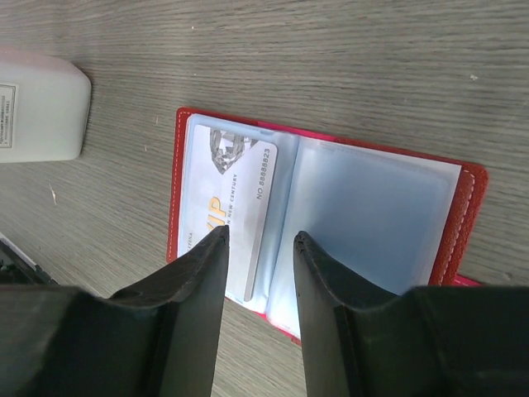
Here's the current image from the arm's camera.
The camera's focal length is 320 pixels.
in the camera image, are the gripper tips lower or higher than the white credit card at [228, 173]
lower
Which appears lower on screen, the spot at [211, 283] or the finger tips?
the spot at [211, 283]
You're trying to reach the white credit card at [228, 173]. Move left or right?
left
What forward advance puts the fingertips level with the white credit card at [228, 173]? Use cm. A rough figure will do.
3 cm
